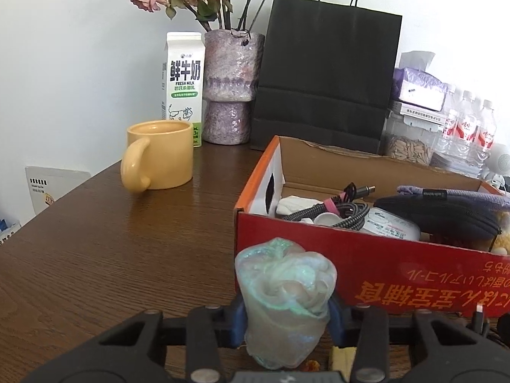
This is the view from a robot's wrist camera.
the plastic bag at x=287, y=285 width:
4 cm
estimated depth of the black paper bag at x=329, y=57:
46 cm
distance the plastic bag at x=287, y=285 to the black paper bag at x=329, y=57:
49 cm
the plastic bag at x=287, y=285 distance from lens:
12 cm
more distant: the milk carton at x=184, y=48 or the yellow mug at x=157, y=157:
The milk carton
